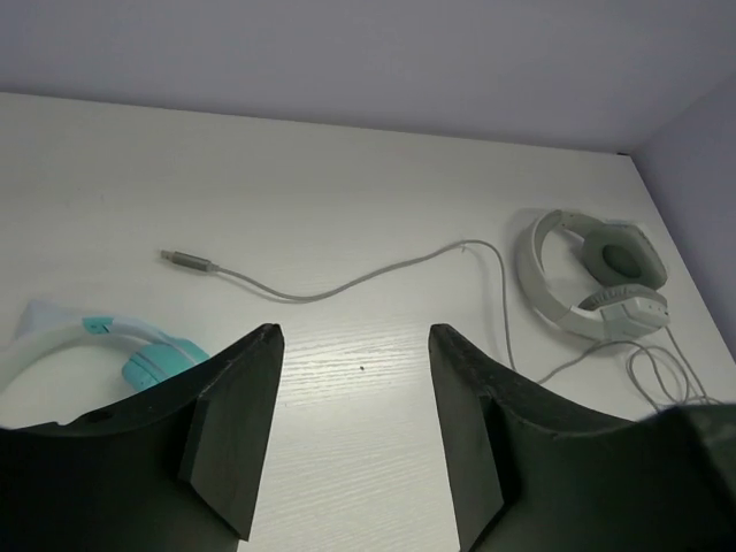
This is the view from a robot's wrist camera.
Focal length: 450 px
Tell me by how much the surface at 359,125 is farther from the camera than the surface at 260,361. (Unit: cm) Just the number. 49.0
Give me the range from the camera to the surface at 412,429. (Unit: cm) Just the number. 46.0
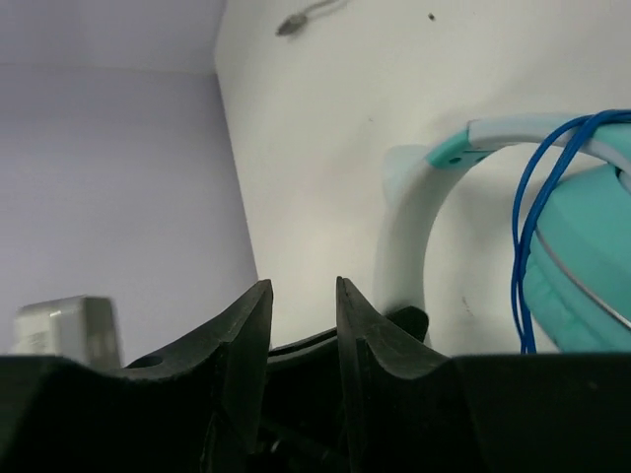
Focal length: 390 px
Tell me by how much the surface at 213,258 is farther from the camera than the surface at 517,57. (Unit: cm) Just the number. 49.9
Give me the range from the camera to the surface at 30,135. (Unit: cm) Just the number. 62.8
